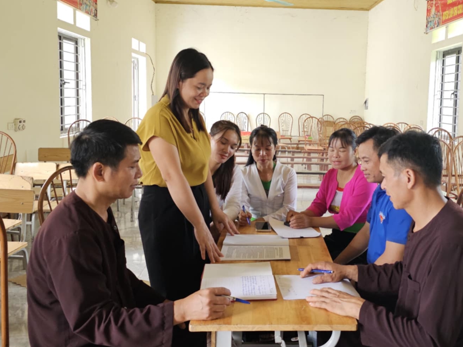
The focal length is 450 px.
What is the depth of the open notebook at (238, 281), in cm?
130.4
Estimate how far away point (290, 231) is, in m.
1.858
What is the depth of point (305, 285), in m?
1.291
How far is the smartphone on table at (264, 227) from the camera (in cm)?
192.8
